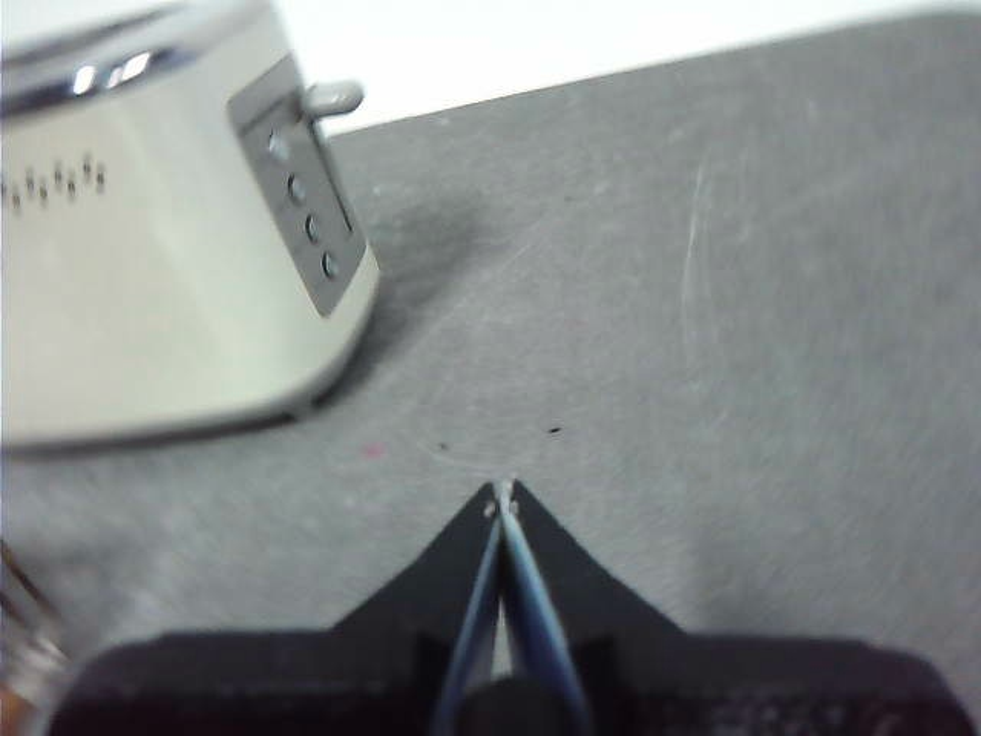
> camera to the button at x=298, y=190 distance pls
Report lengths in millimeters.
337mm
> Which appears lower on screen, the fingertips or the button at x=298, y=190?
The fingertips
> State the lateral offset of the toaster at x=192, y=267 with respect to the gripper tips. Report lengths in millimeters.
Left by 135mm
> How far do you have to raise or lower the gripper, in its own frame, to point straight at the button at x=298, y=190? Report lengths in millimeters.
Up by 30mm
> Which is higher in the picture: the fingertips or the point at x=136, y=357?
The point at x=136, y=357
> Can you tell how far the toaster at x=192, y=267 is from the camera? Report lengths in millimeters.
301mm
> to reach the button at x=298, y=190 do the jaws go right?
Nope
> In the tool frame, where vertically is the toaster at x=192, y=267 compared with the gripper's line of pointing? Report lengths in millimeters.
Up by 3mm
